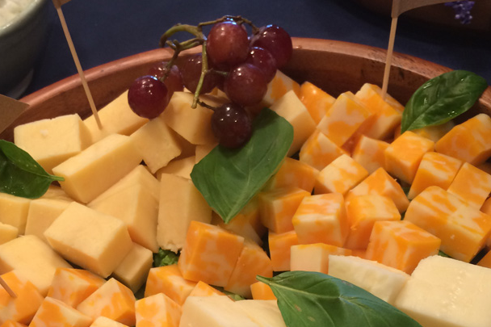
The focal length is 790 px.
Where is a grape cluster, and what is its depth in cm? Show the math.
Pixel: (215, 71)
Edges: (129, 102), (291, 48)
Size in pixels = √((291 - 129)² + (102 - 48)²) = 171 px
True size ≈ 6.3 cm
Distance = focal length · true size / size in pixels = 790 · 6.3 / 171 = 29.1 cm
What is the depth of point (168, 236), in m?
0.299
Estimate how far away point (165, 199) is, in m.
0.300
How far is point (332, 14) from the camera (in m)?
0.402
